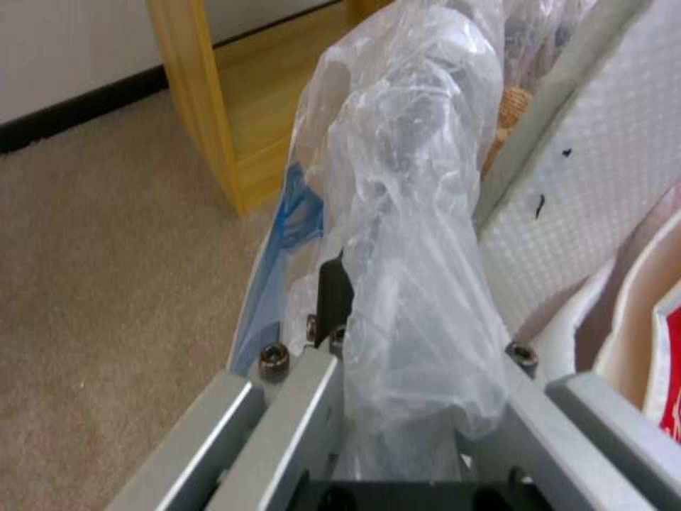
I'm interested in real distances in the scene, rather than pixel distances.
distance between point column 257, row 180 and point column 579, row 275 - 0.583 m
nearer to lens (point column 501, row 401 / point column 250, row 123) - Point column 501, row 401
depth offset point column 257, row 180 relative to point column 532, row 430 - 0.579 m
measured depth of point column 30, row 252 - 0.617 m
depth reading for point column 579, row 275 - 0.133 m
